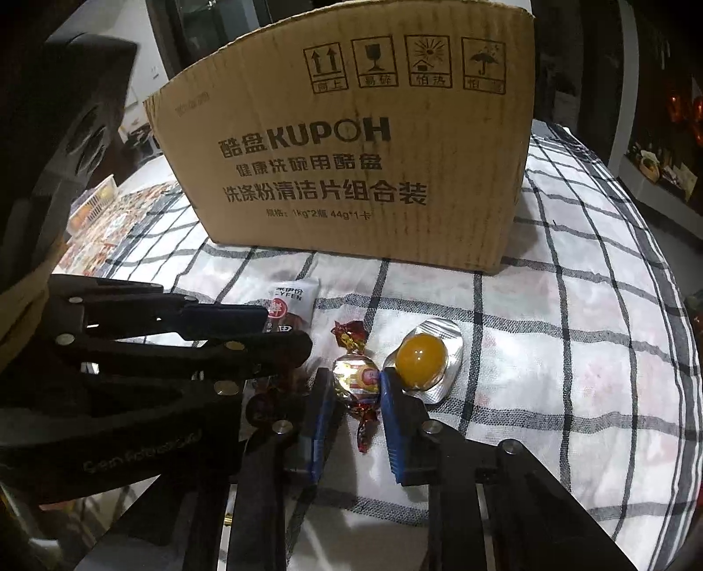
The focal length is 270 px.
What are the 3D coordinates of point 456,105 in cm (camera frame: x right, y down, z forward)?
(4.0, -7.9, 8.2)

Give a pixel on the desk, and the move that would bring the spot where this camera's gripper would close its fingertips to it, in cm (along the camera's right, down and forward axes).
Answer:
(571, 352), offset (12.2, -0.8, -1.3)

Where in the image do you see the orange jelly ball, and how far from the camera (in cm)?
(422, 358), 11.9 cm

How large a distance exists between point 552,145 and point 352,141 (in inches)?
15.38

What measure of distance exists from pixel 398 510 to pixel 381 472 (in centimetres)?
2.0

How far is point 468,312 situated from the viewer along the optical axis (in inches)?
5.71

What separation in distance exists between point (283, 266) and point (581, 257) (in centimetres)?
22.9

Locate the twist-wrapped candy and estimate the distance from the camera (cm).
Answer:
[355, 373], 11.8 cm

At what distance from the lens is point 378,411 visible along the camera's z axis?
0.386ft

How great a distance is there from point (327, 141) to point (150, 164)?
1106 mm

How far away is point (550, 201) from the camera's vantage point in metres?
0.20

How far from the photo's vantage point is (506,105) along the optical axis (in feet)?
0.24

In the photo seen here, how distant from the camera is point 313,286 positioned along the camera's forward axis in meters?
0.17

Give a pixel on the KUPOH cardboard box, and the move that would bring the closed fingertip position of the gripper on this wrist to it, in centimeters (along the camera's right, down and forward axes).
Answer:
(352, 145), offset (-0.3, -11.1, -1.6)

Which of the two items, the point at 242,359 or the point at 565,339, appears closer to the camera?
the point at 242,359

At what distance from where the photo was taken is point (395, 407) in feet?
0.29

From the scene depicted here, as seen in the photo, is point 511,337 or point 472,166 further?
point 511,337

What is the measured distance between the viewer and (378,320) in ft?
0.50

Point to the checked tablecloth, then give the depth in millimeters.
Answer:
(549,360), 117 millimeters

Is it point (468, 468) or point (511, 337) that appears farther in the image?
point (511, 337)

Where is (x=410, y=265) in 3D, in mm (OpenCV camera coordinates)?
(35, -24, 172)

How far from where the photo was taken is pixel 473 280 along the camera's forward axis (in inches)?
6.18
